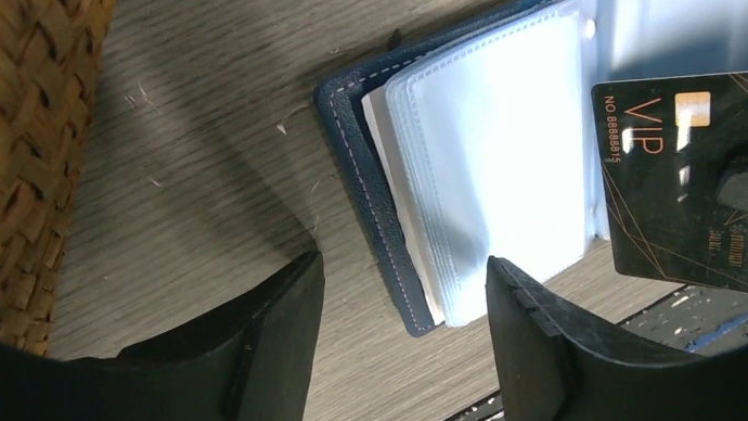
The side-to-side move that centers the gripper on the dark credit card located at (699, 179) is 92 millimetres to the right.
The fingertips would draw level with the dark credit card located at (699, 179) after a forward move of 16 millimetres.
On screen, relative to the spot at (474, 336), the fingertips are higher.
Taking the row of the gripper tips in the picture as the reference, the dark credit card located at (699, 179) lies above it.
